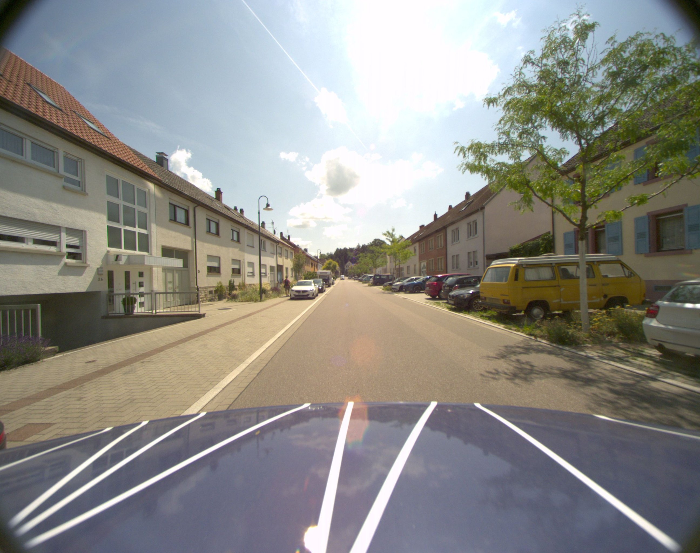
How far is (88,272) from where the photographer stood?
9449 mm

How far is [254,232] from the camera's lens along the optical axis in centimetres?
2591

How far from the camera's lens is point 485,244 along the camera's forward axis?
21.5 meters

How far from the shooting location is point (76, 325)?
9.83 metres

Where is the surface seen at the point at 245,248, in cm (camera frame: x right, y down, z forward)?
(-1019, -295, 2375)

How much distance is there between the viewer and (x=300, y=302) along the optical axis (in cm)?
1702

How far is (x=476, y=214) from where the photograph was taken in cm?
2284

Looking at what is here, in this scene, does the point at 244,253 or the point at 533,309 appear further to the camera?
the point at 244,253

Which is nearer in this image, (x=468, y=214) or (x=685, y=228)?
(x=685, y=228)

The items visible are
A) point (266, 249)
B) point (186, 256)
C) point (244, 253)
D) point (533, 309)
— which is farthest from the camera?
point (266, 249)

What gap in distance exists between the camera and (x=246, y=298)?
1693cm

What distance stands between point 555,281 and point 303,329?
802cm

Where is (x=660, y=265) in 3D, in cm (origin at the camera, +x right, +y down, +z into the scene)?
(1215, -54, 966)

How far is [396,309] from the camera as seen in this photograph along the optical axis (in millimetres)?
12118

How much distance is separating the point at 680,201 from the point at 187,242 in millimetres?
23166

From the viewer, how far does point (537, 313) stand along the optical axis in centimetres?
751

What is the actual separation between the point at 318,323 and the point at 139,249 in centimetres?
1056

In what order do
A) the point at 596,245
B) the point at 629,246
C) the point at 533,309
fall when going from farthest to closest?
the point at 596,245 > the point at 629,246 > the point at 533,309

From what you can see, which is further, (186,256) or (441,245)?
(441,245)

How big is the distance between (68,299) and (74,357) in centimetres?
688

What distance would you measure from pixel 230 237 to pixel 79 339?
12430mm

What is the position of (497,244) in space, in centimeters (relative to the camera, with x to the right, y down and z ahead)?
(1266, -302, 2133)

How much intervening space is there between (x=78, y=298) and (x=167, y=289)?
410cm
